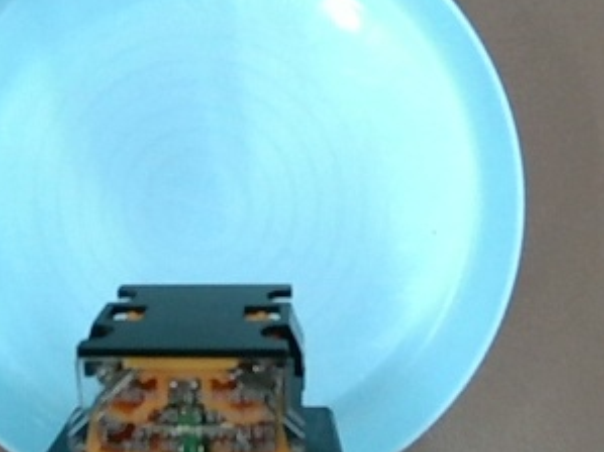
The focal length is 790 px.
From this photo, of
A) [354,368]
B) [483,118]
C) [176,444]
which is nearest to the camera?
[176,444]

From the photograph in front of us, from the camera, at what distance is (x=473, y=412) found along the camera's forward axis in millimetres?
257

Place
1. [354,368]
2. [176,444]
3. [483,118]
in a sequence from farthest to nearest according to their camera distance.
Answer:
1. [354,368]
2. [483,118]
3. [176,444]

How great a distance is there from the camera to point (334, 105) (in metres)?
0.23

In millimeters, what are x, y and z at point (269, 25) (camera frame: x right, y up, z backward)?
(-10, 59, -226)

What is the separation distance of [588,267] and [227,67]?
0.13 m

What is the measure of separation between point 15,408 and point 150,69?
113mm

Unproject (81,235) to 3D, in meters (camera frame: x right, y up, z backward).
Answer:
(-0.068, -0.003, -0.239)

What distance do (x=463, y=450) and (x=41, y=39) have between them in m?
0.18

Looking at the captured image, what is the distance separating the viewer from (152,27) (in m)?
0.23

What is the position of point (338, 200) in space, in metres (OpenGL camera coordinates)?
(0.011, 0.008, -0.238)

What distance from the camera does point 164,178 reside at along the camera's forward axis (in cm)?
23.6

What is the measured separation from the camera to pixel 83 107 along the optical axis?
0.23 meters

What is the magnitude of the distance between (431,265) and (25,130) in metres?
0.13

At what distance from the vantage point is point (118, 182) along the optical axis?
23.6 cm

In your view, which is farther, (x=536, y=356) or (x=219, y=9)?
(x=536, y=356)

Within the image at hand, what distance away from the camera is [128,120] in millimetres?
232

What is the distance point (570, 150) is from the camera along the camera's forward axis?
239 mm

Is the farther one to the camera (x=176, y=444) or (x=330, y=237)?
(x=330, y=237)

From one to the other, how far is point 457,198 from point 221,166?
7.1cm

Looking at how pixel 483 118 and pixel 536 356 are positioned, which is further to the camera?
pixel 536 356

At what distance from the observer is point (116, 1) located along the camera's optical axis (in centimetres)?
22.4

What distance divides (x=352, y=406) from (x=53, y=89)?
0.438 ft
